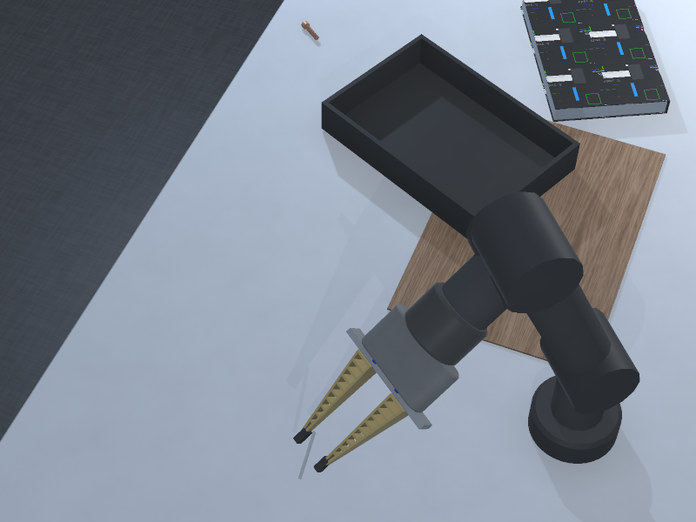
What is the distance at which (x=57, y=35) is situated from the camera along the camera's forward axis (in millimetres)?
2893

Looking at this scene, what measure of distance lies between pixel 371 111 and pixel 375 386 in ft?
1.279

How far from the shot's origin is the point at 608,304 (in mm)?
1613

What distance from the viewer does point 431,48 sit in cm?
180.1

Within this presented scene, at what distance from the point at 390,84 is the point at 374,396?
17.65 inches

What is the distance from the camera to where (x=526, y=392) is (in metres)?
1.543

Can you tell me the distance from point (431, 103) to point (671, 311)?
392 millimetres

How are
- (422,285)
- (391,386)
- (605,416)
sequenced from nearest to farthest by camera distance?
1. (391,386)
2. (605,416)
3. (422,285)

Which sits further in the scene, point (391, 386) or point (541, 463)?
point (541, 463)

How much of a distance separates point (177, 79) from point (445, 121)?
3.771 ft

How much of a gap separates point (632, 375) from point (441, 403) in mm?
221

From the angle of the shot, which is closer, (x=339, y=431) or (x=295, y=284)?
(x=339, y=431)

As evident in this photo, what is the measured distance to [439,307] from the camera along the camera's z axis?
50.49 inches

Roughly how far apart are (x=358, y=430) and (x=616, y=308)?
405 mm

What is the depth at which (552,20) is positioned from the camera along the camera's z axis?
73.45 inches

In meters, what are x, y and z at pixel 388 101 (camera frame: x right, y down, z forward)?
(0.049, -0.192, 1.794)

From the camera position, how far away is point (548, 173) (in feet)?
5.531

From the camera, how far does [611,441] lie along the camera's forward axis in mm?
1480

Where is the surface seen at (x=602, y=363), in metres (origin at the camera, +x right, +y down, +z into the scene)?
(0.236, 0.095, 1.383)

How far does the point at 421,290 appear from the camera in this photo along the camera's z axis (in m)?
1.621

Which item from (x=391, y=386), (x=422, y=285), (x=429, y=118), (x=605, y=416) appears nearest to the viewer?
(x=391, y=386)

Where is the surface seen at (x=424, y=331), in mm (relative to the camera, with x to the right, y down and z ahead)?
(66, 60, 1287)

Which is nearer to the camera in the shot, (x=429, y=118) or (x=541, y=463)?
(x=541, y=463)
